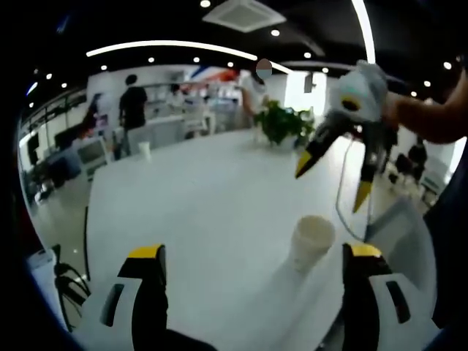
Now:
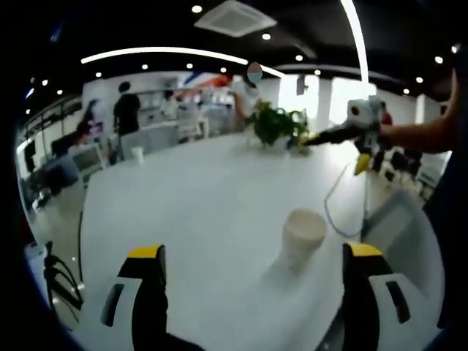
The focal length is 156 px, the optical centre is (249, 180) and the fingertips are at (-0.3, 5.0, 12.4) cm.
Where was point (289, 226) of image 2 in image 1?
[299, 232]
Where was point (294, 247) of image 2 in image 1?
[302, 252]
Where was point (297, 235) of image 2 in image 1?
[305, 241]
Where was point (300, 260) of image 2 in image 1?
[307, 264]
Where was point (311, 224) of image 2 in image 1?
[320, 231]
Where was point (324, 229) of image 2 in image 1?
[332, 237]
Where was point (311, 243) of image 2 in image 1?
[319, 249]
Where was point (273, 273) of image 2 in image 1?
[279, 275]
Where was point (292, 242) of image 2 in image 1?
[300, 247]
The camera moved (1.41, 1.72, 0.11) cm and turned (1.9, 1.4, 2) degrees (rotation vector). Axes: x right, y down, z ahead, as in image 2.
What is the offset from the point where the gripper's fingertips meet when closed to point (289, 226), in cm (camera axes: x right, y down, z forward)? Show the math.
In image 1: (299, 232)
Lens distortion: too large to triangulate
Estimated depth ≈ 22.7 cm
Right of the camera ≈ 6.2 cm
Down from the camera ≈ 7.1 cm
From the fingertips = (right, down, depth) - fingertips = (6.2, 7.1, 22.7) - (-0.3, 5.0, 12.4) = (6.5, 2.1, 10.3) cm
If I closed now, would that point be between the fingertips? no
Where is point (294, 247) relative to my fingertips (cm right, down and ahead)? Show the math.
In image 1: (302, 252)
Lens distortion: too large to triangulate
Estimated depth ≈ 21.7 cm
Right of the camera ≈ 7.0 cm
Down from the camera ≈ 10.4 cm
From the fingertips = (right, down, depth) - fingertips = (7.0, 10.4, 21.7) - (-0.3, 5.0, 12.4) = (7.3, 5.4, 9.3) cm
If I closed now, would that point be between the fingertips? no
